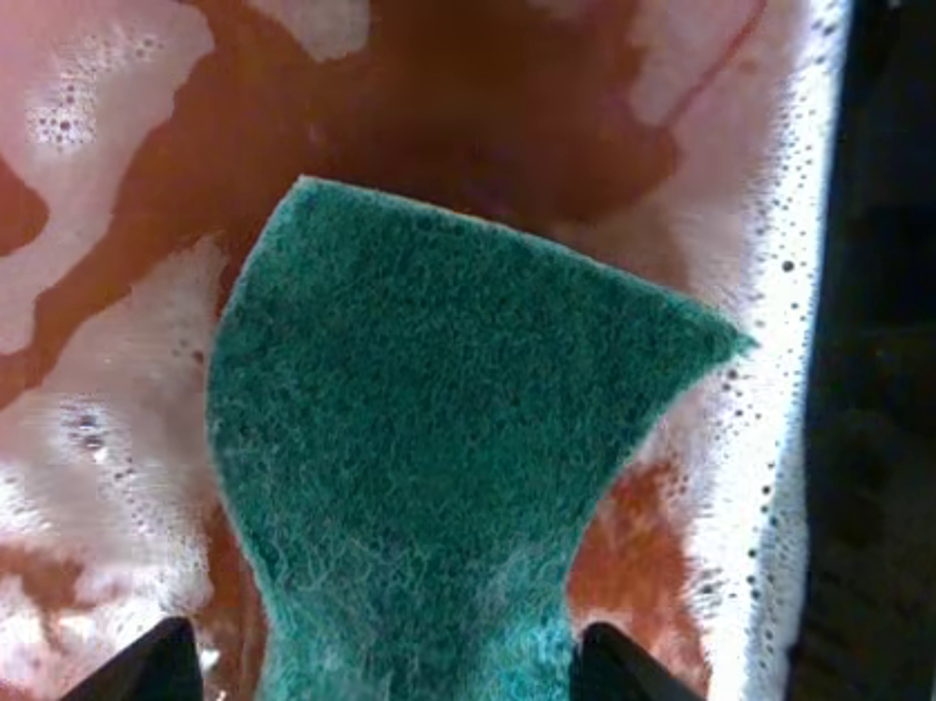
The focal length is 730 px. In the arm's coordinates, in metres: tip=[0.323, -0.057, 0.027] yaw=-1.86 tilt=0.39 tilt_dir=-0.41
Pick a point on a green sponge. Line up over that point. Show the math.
Green sponge: at (427, 447)
Spot straight below the gripper: (380, 657)
Error right in the image ≈ 0.006 m
Error up in the image ≈ 0.028 m
Image right, in the arm's axes = (cos(yaw), sin(yaw)) = (cos(-1.86), sin(-1.86)) = (-0.285, -0.958)
Image up, in the arm's axes = (-sin(yaw), cos(yaw)) = (0.958, -0.285)
Move = error right × image right + error up × image up = 0.006 × (-0.285, -0.958) + 0.028 × (0.958, -0.285) = (0.025, -0.014) m
Target = tip + move = (0.323, -0.057) + (0.025, -0.014) = (0.348, -0.071) m
Distance to move = √(0.025² + (-0.014)²) = 0.029 m
Lined up already (within 0.02 m)? 0.029 ≥ 0.02, so no
